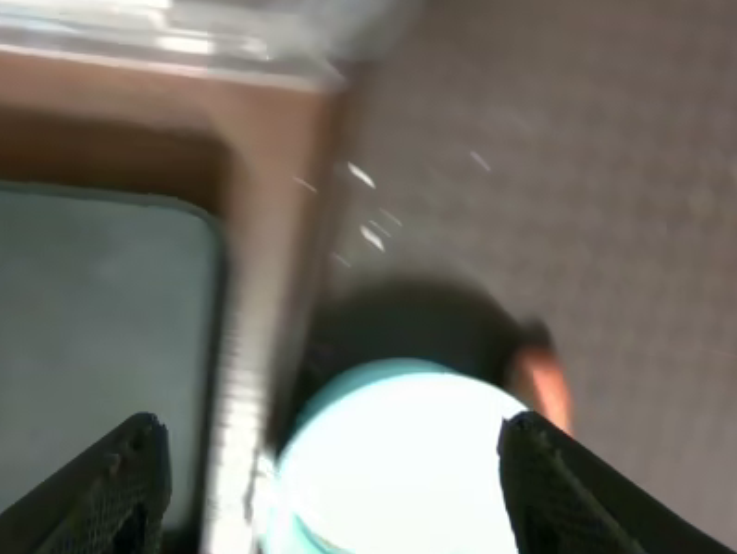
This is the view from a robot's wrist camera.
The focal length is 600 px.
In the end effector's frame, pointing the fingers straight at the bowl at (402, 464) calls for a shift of 3.3 cm to the right and 14.0 cm down.
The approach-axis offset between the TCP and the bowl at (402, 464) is 12.5 cm.
